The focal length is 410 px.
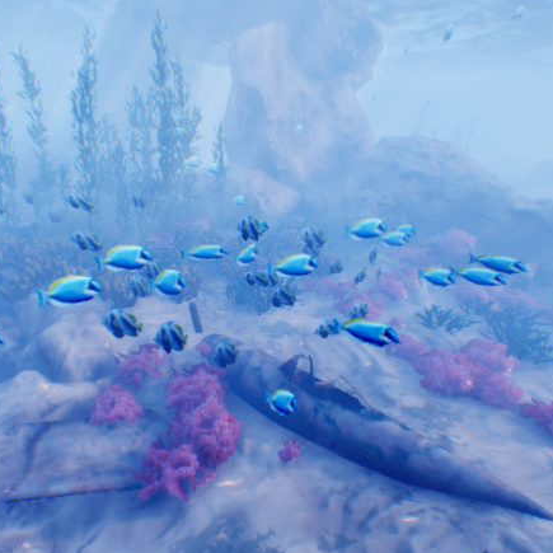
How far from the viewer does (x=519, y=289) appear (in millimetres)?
15759

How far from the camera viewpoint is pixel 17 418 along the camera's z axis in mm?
8006

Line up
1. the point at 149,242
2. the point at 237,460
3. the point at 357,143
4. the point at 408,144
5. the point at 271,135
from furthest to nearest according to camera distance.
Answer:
1. the point at 357,143
2. the point at 408,144
3. the point at 271,135
4. the point at 149,242
5. the point at 237,460

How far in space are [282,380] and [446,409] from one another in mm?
3493

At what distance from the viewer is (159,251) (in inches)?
578

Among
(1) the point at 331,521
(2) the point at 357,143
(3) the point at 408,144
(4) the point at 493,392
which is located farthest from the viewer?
(2) the point at 357,143

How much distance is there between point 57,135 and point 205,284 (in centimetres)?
3129

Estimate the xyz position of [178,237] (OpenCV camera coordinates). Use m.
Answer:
(-3.83, -1.53, 15.97)

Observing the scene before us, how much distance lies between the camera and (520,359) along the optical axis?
11.7 metres

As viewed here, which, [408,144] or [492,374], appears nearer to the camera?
[492,374]

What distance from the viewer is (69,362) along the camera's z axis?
9559 millimetres

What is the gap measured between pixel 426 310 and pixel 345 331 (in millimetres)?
10198

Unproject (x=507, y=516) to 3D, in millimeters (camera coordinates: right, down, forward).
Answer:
(2907, 3021, 5051)

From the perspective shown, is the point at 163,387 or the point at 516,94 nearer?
the point at 163,387

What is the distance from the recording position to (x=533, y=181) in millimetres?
33923

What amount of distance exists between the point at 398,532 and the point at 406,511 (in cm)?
45

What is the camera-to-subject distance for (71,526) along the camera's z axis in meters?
6.38

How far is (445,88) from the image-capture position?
6446 centimetres

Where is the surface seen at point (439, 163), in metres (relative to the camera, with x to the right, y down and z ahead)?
(8.33, -5.78, 20.92)

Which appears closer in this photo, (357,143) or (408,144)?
(408,144)

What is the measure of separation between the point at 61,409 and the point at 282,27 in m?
21.9

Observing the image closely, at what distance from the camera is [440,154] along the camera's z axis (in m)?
21.6

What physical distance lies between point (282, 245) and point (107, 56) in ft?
91.1
